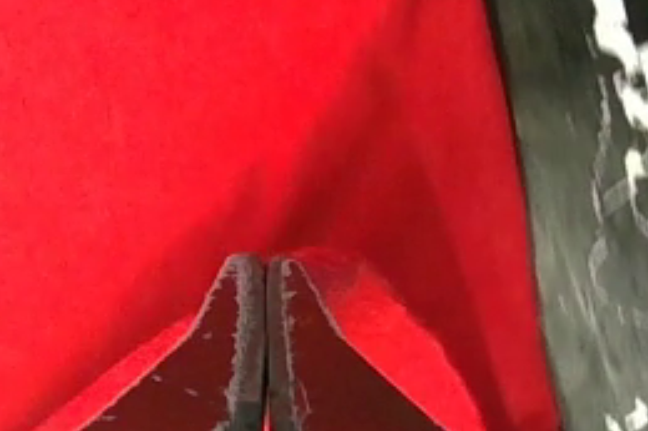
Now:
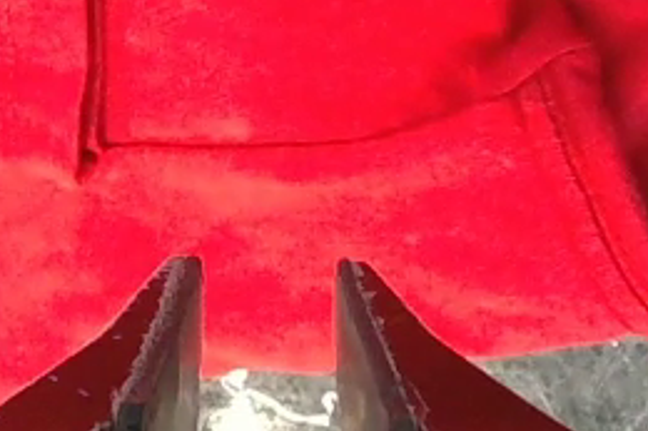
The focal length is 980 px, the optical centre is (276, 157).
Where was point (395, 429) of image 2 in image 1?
on the gripper
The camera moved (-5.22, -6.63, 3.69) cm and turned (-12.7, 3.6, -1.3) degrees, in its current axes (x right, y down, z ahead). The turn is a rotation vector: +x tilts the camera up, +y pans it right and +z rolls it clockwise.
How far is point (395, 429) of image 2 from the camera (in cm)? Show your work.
In image 1: it moves with the camera, so can't triangulate
Estimated depth ≈ 8.5 cm
